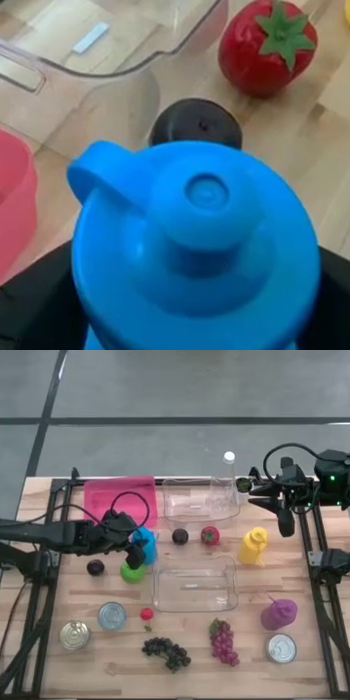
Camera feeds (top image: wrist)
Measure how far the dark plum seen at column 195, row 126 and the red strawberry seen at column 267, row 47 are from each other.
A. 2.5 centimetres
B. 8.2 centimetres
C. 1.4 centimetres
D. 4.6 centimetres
B. 8.2 centimetres
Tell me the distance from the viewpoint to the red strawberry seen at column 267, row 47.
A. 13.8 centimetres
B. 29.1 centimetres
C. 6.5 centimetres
B. 29.1 centimetres
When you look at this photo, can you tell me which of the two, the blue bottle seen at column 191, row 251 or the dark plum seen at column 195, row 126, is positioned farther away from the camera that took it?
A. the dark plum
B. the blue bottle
A. the dark plum
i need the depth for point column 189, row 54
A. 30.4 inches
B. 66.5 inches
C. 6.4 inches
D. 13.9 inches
D. 13.9 inches
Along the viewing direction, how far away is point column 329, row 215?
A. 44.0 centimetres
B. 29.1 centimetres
B. 29.1 centimetres
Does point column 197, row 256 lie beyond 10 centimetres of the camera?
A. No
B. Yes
A. No
